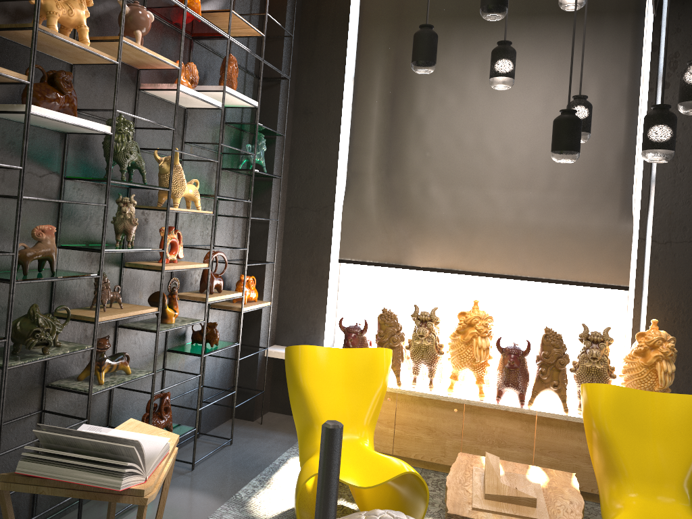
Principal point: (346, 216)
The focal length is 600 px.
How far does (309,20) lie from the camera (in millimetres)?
5063

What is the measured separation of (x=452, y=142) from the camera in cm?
465

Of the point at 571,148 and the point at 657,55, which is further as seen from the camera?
the point at 657,55

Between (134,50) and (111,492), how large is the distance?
2.03 meters

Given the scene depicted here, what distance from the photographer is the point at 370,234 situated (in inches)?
190

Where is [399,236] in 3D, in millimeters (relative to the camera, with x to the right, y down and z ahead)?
(427, 159, 4755)

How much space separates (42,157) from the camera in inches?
109

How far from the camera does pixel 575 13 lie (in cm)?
268

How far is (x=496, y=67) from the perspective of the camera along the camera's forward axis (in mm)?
2946

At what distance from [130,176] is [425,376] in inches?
98.6

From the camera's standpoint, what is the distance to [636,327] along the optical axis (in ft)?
13.8

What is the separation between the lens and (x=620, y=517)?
8.67ft

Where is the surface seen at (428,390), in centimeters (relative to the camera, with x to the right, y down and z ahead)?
(56, 119, 406)

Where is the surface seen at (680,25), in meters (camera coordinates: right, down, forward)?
(2.25, -1.28, 4.02)

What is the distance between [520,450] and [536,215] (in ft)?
5.42

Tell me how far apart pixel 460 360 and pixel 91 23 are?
2.93 metres

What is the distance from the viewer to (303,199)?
16.4 ft

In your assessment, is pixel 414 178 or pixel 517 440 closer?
pixel 517 440

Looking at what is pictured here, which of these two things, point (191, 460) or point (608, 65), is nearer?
point (191, 460)

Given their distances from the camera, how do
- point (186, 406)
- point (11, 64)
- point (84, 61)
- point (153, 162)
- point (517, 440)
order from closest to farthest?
point (11, 64)
point (84, 61)
point (153, 162)
point (517, 440)
point (186, 406)

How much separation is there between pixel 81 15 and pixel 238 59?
185 centimetres

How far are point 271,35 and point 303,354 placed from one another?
268 cm

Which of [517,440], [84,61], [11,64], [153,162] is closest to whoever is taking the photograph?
[11,64]
